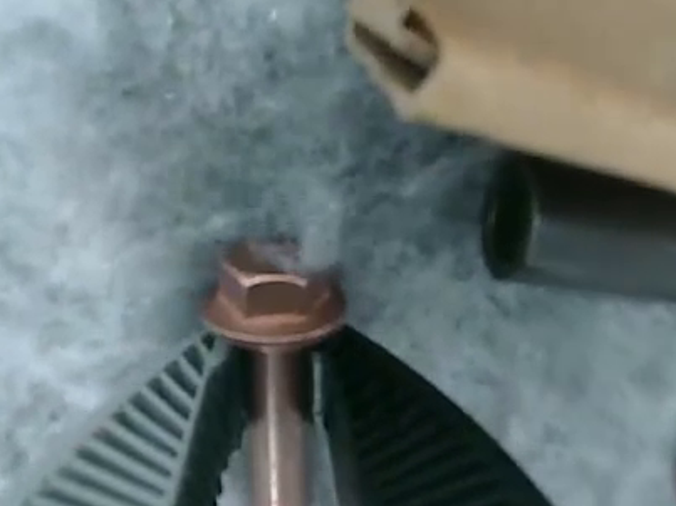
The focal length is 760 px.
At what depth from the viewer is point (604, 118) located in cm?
8.3

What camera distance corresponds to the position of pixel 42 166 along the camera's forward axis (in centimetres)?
11.9

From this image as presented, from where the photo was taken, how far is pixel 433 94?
0.263 feet

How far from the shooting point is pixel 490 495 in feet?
0.300

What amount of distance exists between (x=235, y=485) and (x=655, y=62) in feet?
0.321

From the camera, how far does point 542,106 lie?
0.270ft

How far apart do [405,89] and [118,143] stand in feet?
0.180

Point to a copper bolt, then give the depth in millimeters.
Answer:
[274,429], 121 millimeters

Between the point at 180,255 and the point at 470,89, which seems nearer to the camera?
the point at 470,89

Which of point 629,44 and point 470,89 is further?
point 629,44

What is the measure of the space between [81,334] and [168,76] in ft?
0.152

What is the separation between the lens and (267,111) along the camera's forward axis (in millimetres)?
118

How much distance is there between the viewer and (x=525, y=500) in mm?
90

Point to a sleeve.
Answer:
[614, 230]

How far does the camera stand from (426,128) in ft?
0.396

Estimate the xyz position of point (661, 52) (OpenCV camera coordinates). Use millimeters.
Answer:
(50, -31, 119)

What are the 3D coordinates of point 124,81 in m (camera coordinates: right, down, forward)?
(-0.033, -0.026, 0.116)

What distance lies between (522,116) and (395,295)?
0.171 ft
